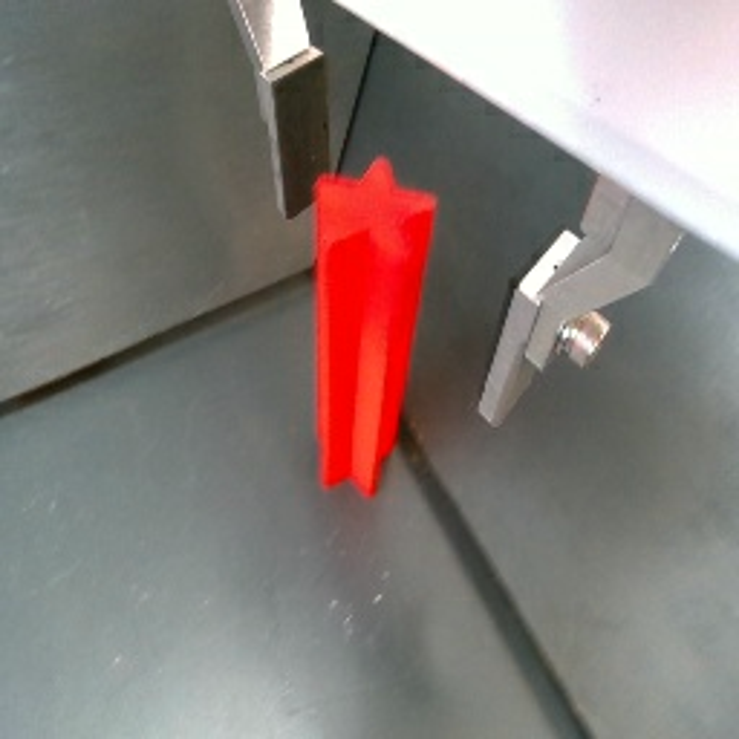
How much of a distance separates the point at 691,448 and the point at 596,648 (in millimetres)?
59

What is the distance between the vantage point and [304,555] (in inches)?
7.18

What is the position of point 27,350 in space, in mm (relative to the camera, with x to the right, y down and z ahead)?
(-148, -7, 199)

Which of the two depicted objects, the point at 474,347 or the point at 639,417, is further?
the point at 474,347

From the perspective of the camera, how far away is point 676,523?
14.4cm

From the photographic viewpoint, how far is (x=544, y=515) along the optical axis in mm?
166

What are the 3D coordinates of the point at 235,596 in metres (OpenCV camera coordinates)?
(-0.048, 0.064, 0.173)

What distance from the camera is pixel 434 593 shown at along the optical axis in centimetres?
17.9

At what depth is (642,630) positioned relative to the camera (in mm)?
145

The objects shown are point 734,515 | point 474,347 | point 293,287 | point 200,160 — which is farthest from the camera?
point 293,287

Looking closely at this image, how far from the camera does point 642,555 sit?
0.485ft

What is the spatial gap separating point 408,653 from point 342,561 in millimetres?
36

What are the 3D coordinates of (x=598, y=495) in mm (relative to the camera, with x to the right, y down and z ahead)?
(83, 32, 157)

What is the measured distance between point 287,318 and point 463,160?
107 mm

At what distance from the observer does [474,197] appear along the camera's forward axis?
0.20m

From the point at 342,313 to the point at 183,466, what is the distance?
0.10 meters

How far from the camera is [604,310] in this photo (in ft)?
0.54

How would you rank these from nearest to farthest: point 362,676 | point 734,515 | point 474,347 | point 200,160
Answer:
point 734,515 < point 362,676 < point 474,347 < point 200,160

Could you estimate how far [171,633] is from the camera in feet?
0.54

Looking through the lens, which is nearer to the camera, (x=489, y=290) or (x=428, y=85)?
(x=489, y=290)

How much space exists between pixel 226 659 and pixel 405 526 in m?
0.08

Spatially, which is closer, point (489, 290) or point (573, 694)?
point (573, 694)

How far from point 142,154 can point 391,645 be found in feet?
0.64
